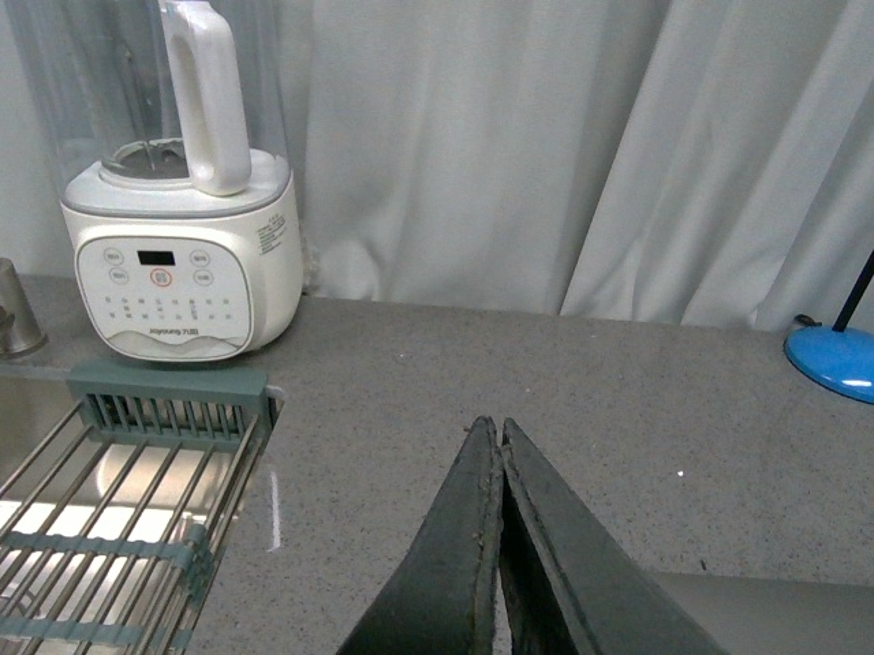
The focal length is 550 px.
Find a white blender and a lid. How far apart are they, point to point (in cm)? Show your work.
White blender: at (185, 232), depth ~ 46.7 cm
Lid: at (836, 360), depth ~ 61.9 cm
Offset in the image plane ~ 68.5 cm
Depth offset = 61.9 - 46.7 = 15.2 cm
Straight-line distance = sqrt(offset in the image plane**2 + depth offset**2) = sqrt(68.5**2 + 15.2**2) = 70.2 cm
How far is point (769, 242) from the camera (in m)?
0.624
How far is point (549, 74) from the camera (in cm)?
53.5
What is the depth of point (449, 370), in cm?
58.4
